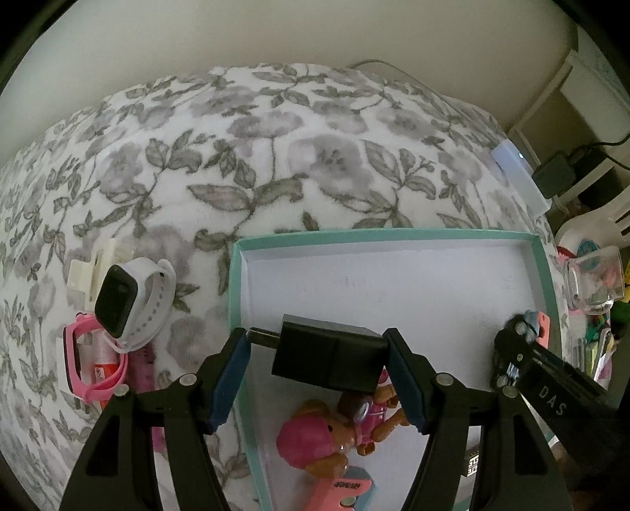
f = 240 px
Hey, which is nearer the camera, point (505, 227) or point (256, 280)?
[A] point (505, 227)
[B] point (256, 280)

[B] point (256, 280)

How far is point (256, 280) away from point (505, 181)?
[A] 32.9 cm
[B] 70.6 cm
[C] 151.6 cm
[D] 325.3 cm

[A] 32.9 cm

Compute the depth of point (418, 456) in camera coordinates.
[A] 25.2 cm
[B] 6.4 cm
[C] 12.7 cm

[C] 12.7 cm

Estimate how far from the lens point (465, 233) is.
[A] 16.1 cm
[B] 30.6 cm

[A] 16.1 cm

i need the depth for point (188, 237)
[A] 2.0 cm
[B] 4.0 cm
[C] 8.0 cm
[D] 15.8 cm

[D] 15.8 cm

